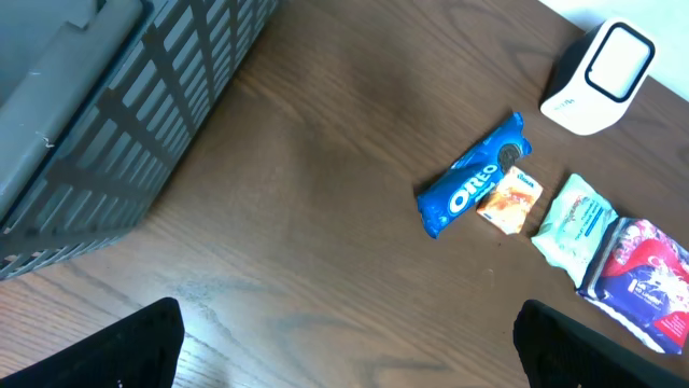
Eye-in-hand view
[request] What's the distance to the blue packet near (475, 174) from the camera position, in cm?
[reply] Roughly 41.4 centimeters.
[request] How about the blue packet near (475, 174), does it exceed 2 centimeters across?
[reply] yes
